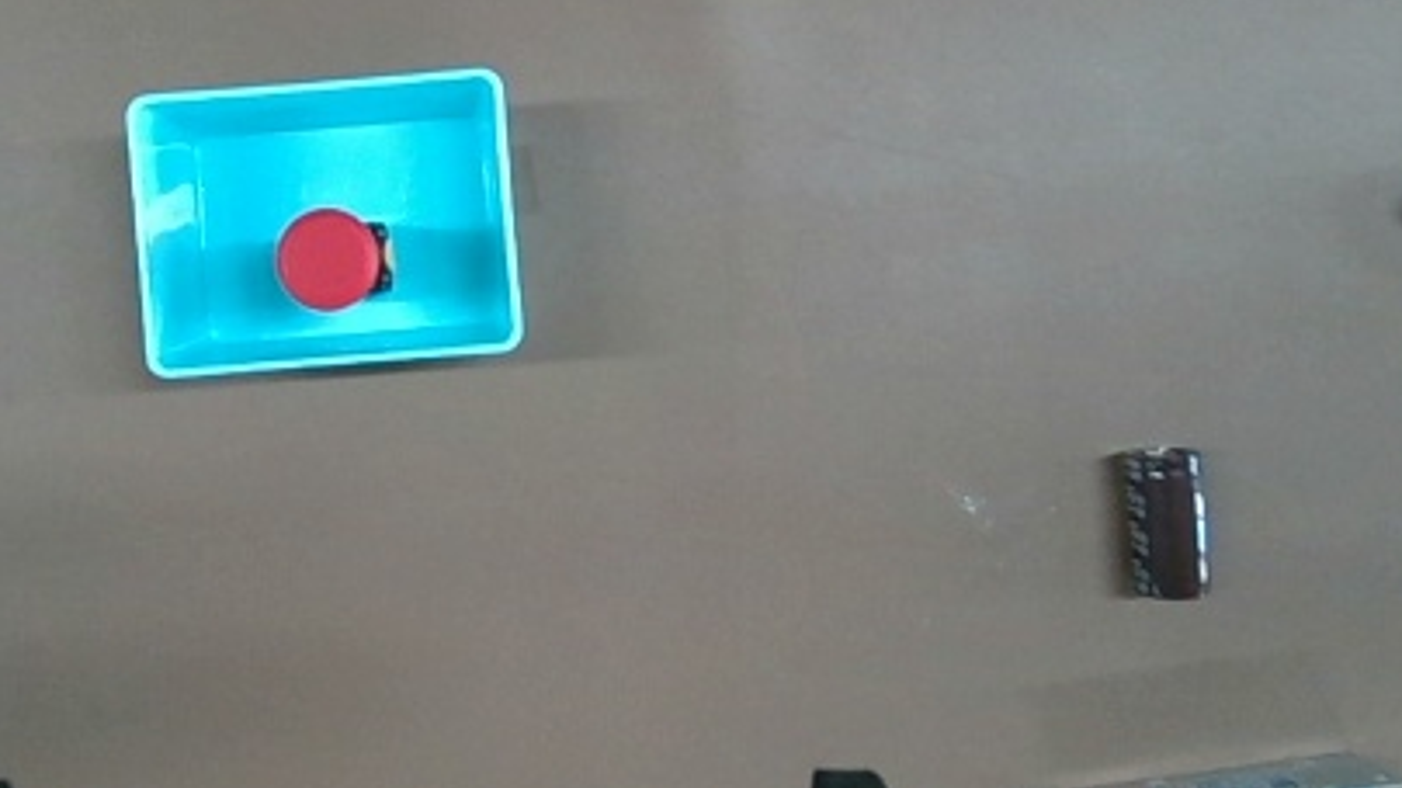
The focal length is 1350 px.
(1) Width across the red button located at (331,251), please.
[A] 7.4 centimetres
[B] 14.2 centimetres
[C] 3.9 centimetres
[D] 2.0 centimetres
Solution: [C] 3.9 centimetres
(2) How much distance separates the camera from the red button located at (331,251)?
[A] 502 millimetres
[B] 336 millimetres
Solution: [A] 502 millimetres
